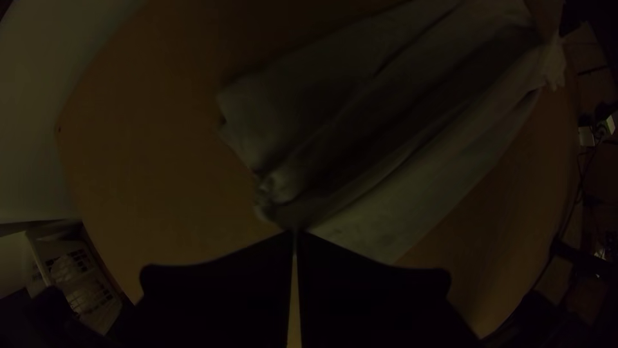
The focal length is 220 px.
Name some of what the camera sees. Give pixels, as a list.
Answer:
- t-shirt (385, 187)

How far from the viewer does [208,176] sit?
7.51 inches

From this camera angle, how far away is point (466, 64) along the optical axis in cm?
14.9

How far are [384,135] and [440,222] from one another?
0.110m

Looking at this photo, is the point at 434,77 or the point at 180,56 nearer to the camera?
the point at 434,77

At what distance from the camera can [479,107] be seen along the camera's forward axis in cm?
14.0

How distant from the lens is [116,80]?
7.51 inches

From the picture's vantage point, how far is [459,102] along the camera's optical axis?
144 millimetres

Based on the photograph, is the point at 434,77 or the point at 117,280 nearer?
the point at 434,77

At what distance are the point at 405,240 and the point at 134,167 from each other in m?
0.271

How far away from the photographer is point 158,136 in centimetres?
19.1

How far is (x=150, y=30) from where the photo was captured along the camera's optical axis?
18.7cm

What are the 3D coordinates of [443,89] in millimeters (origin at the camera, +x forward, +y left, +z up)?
(148, -126, 75)

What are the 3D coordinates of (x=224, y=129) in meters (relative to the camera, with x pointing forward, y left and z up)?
(0.175, 0.058, 0.039)

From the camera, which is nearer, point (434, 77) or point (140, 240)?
point (434, 77)

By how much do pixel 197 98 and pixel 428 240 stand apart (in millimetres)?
259

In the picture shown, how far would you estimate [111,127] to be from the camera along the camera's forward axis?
193 mm

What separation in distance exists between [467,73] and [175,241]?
0.332 m
